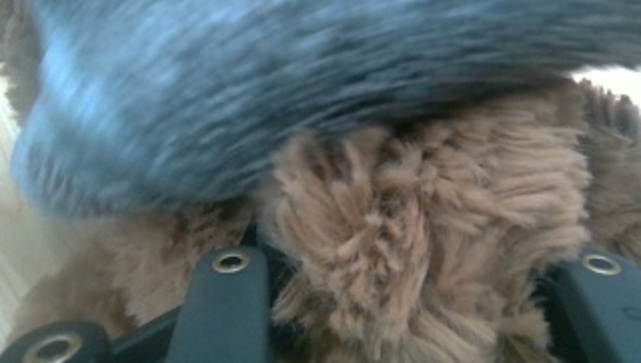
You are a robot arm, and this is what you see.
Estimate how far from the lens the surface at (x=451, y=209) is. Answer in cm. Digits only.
7
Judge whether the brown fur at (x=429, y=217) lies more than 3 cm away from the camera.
yes
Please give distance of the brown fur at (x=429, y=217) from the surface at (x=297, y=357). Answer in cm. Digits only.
3
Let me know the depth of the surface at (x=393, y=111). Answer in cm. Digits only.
7
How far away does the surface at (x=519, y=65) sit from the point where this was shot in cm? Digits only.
7
